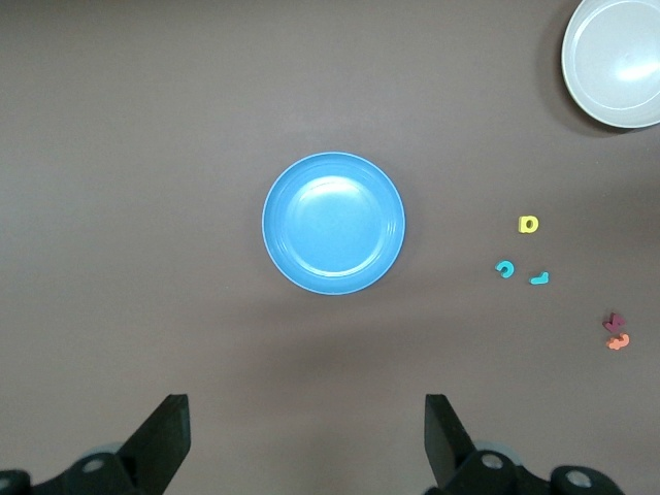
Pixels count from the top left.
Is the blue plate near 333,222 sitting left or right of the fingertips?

Easy: right.

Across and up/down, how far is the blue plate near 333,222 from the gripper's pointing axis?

The gripper should go 1.0 centimeters right and 6.9 centimeters up.

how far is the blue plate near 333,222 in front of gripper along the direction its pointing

Close to 41.3 centimeters.

